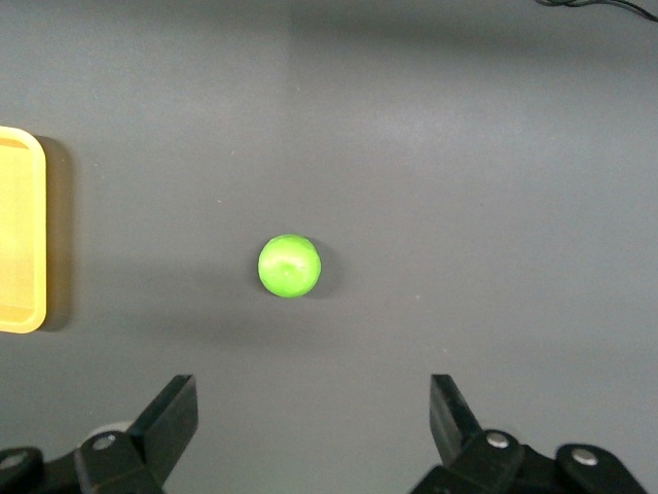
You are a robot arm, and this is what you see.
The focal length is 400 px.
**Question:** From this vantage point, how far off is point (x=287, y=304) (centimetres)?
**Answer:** Roughly 54.3 centimetres.

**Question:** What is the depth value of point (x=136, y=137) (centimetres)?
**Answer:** Roughly 50.5 centimetres.

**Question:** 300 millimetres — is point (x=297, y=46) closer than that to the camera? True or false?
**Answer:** False.

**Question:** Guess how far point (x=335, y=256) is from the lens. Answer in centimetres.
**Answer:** Roughly 52.9 centimetres.

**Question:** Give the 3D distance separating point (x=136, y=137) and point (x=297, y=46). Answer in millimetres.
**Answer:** Roughly 234 millimetres.

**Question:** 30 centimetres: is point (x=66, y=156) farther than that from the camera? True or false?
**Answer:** True.

